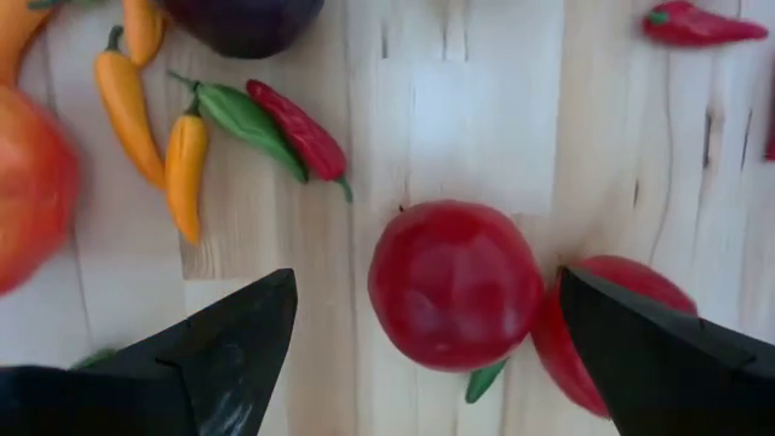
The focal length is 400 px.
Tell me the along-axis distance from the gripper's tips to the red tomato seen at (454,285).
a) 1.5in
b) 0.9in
b
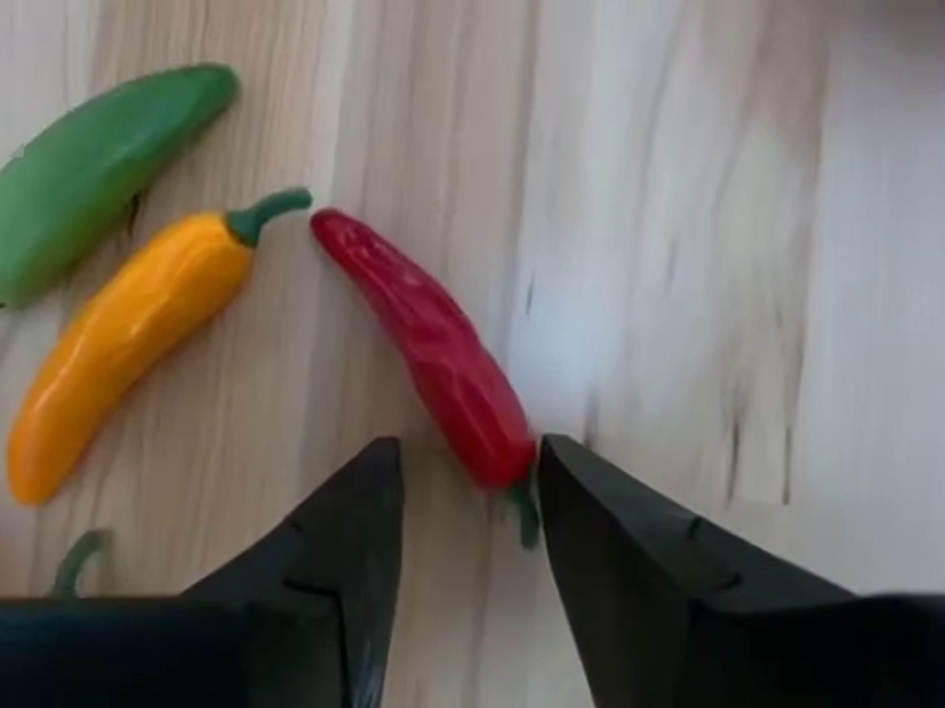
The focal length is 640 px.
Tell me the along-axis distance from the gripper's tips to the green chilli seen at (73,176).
0.3in
